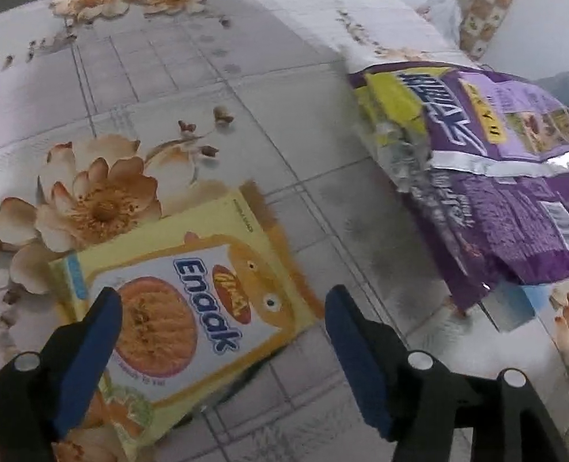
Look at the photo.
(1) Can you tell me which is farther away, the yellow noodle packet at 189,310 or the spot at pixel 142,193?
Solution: the spot at pixel 142,193
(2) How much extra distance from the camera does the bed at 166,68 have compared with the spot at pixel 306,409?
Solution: 0.094 metres
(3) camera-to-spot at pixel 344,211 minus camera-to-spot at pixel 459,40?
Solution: -1.172 metres
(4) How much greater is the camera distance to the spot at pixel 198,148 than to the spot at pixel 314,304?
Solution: 0.034 metres
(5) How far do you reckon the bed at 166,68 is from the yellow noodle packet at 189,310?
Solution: 0.183 metres
